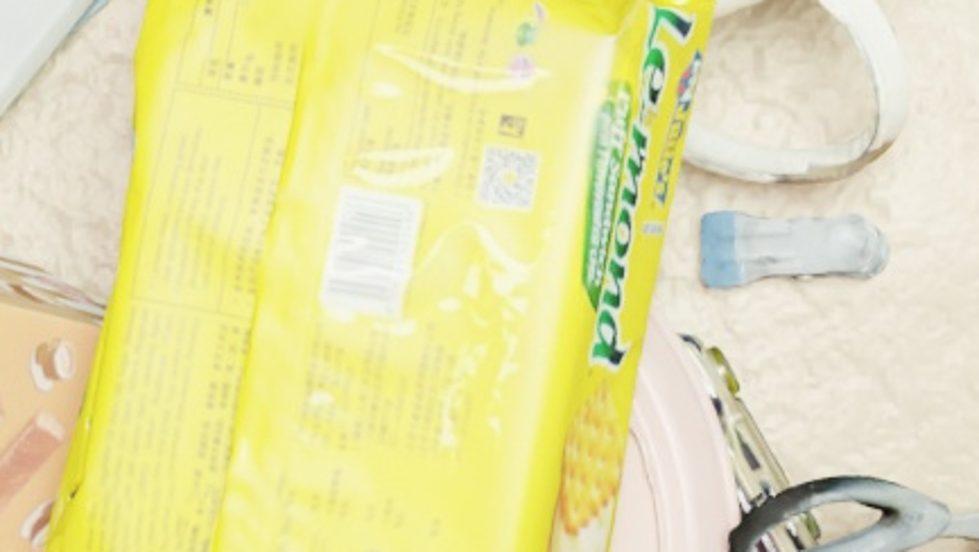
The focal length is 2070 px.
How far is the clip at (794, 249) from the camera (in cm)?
62.7
